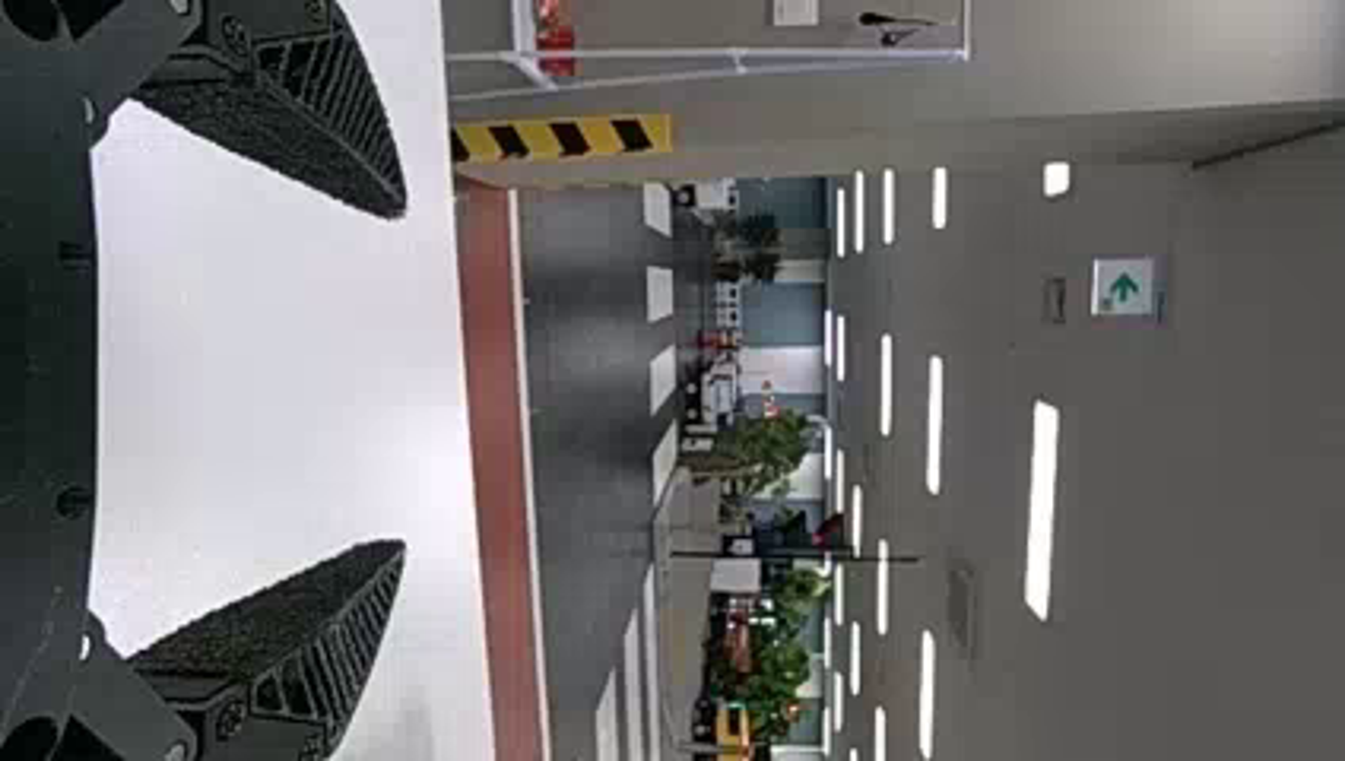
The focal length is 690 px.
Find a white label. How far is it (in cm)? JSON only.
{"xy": [1124, 277], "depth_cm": 274.1}
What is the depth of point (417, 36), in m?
0.491
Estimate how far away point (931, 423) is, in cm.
646.1
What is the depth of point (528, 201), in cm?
327.8
